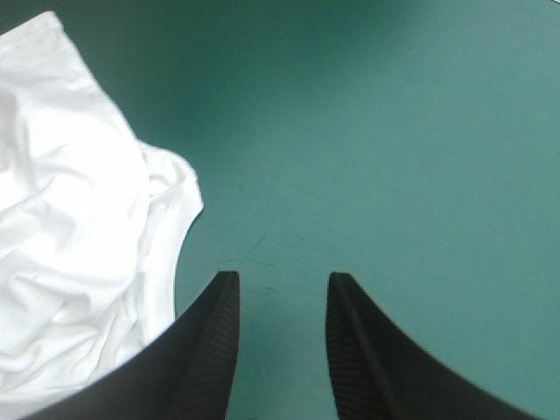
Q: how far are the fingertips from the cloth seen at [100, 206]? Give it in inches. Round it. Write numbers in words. Eleven inches.
